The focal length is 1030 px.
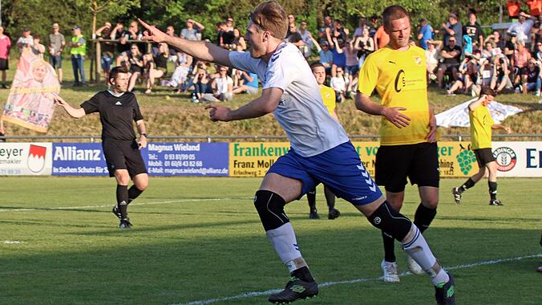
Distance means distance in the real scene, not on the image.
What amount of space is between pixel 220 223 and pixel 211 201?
16.2ft

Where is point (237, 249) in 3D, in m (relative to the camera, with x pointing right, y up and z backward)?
(-0.35, -1.00, -10.70)

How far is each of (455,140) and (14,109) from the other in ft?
41.0

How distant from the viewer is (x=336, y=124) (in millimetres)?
6772

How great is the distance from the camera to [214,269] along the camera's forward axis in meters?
9.02

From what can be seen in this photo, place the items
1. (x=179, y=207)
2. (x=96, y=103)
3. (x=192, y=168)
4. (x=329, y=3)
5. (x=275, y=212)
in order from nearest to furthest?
(x=275, y=212) < (x=96, y=103) < (x=179, y=207) < (x=192, y=168) < (x=329, y=3)

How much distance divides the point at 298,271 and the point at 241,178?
2189 centimetres

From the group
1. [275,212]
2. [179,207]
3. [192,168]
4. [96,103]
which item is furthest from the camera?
[192,168]

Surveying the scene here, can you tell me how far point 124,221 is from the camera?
13491 mm

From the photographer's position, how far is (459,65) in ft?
107

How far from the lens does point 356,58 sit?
1275 inches

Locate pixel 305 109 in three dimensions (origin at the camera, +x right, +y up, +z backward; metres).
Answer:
(0.22, 0.27, -6.61)

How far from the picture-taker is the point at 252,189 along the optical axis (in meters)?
23.3

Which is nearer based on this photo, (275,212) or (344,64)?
(275,212)

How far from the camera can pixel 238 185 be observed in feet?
81.3

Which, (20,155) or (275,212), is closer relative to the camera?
(275,212)

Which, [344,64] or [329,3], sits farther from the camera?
[329,3]

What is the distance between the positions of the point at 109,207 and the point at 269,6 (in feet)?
37.6

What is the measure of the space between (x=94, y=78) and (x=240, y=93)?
847cm

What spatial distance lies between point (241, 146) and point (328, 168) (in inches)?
880

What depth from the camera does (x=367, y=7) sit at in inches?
1795

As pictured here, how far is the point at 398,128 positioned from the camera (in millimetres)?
8382

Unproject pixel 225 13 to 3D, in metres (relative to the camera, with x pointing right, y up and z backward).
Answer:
(-1.99, 6.12, -45.37)
